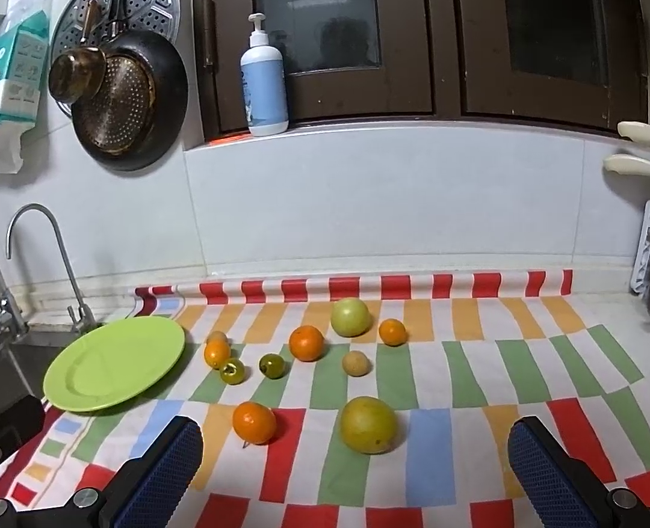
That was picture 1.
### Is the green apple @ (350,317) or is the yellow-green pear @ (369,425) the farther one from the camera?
the green apple

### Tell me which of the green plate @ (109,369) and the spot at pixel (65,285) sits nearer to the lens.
the green plate @ (109,369)

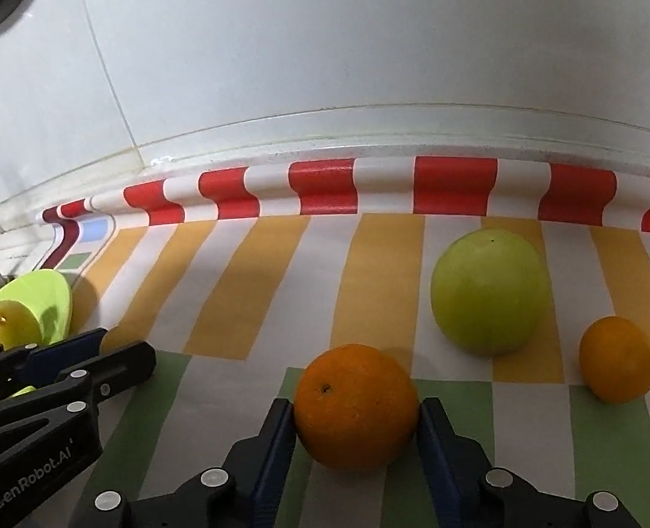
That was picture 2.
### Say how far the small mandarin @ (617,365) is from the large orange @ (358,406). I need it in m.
0.094 m

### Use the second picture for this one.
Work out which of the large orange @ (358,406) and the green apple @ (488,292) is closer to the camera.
the large orange

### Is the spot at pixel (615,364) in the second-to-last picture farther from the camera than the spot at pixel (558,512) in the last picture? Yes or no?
yes

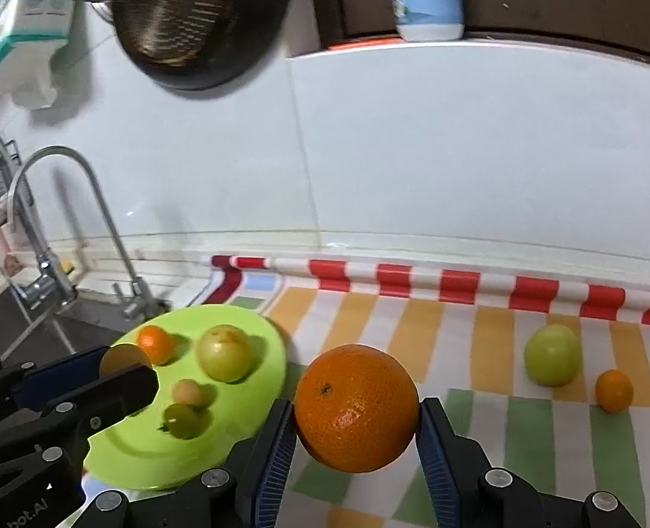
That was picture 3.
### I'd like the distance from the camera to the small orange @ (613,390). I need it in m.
0.198 m

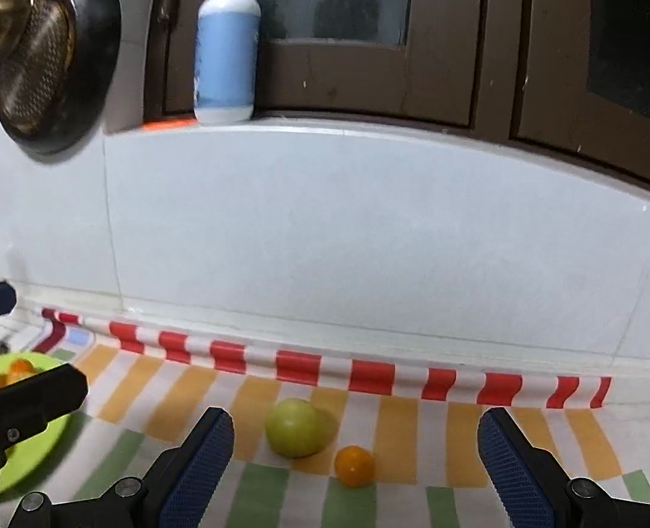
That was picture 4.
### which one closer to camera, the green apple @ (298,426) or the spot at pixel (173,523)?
the spot at pixel (173,523)

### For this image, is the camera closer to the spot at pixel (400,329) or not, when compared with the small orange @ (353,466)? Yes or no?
no

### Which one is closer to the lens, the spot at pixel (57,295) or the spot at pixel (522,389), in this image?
the spot at pixel (522,389)

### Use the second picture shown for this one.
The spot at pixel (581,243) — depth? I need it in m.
0.172 m

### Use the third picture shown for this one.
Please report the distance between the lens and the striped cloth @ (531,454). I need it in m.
0.198 m

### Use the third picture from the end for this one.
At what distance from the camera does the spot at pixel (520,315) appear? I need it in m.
0.118 m

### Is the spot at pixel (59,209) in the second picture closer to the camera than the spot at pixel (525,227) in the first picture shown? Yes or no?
yes

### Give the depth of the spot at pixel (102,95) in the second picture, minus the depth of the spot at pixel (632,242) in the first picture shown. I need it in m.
-0.234 m

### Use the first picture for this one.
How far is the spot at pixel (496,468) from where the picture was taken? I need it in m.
0.244 m

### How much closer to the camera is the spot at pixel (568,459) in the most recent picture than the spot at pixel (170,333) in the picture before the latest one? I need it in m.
0.110 m

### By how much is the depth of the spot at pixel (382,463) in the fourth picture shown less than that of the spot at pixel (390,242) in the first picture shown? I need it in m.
0.256 m

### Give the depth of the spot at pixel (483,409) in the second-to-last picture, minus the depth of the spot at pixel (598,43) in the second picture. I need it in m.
0.108 m

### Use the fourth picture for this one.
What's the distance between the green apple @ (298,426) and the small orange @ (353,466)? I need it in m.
0.053 m

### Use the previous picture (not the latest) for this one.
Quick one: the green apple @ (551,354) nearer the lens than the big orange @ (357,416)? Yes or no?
no

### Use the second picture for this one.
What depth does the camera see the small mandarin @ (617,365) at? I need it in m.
0.097 m

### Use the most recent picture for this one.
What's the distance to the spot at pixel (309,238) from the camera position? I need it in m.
0.336 m

